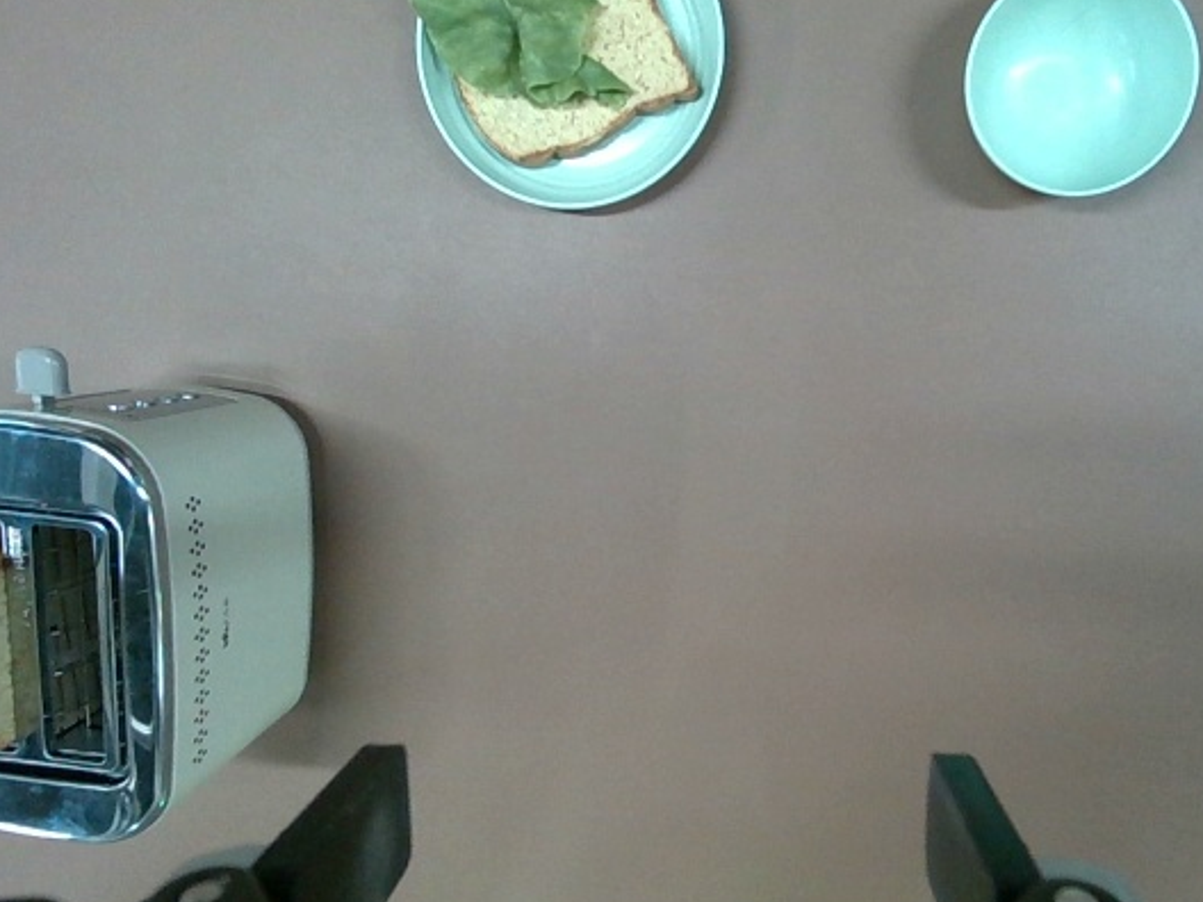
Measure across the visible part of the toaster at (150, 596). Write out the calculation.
Actual span ≈ 26.1 cm
Edges: (150, 390), (150, 823)
Apparent span = 823 - 390 = 433 px
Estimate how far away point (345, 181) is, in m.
0.61
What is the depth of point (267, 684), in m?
0.60
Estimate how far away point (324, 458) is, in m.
0.65
